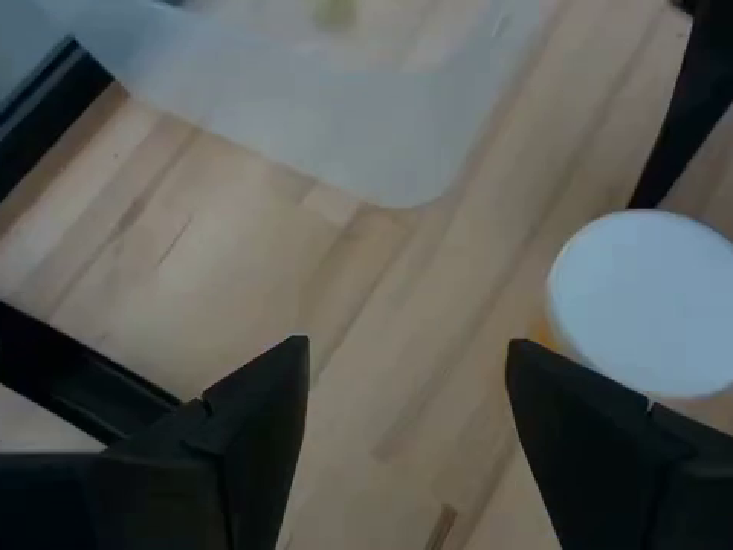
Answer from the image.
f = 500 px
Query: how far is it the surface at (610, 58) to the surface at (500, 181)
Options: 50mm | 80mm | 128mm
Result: 80mm
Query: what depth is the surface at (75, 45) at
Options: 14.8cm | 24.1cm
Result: 24.1cm
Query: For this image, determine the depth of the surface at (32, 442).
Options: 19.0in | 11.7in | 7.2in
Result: 7.2in
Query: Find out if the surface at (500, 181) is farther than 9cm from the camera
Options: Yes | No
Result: Yes
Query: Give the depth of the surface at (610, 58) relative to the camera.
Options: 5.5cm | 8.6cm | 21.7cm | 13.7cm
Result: 21.7cm
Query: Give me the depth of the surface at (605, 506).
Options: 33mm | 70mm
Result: 70mm
